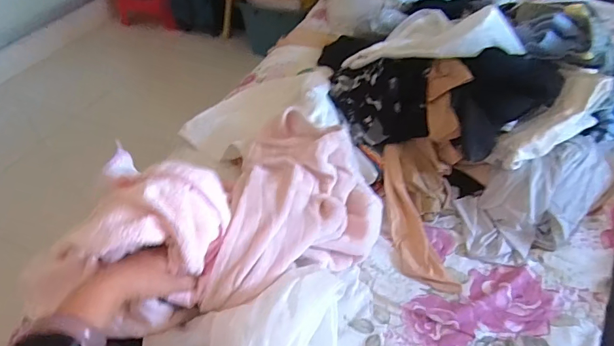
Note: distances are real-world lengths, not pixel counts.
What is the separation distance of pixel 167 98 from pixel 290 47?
1324 mm

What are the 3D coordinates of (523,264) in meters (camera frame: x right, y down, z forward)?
(0.335, 0.141, 0.648)

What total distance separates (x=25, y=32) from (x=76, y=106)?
14.81 inches

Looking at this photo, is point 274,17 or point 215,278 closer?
point 215,278

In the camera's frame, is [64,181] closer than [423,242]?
No

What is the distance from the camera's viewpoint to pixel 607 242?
26.79 inches

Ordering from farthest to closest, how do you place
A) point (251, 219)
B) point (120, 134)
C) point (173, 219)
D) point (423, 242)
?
point (120, 134), point (423, 242), point (251, 219), point (173, 219)

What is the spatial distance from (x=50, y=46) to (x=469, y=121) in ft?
6.61

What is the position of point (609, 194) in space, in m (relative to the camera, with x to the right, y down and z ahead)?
(0.542, 0.038, 0.751)

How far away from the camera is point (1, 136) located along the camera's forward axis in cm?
183.4

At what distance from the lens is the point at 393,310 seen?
0.60 metres

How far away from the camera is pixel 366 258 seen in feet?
2.15

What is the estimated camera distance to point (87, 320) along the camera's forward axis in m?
0.40

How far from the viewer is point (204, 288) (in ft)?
1.75

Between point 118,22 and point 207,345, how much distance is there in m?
2.05

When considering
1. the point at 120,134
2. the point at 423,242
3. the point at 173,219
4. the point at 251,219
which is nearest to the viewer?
the point at 173,219

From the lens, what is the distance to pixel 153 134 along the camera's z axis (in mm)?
2260

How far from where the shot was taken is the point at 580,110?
0.69m

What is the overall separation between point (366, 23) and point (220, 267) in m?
0.79

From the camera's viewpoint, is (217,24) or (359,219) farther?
(217,24)

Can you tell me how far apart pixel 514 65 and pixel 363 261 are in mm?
414

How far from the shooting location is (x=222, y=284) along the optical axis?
0.53m

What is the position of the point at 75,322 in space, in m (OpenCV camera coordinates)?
(-0.215, 0.139, 0.390)
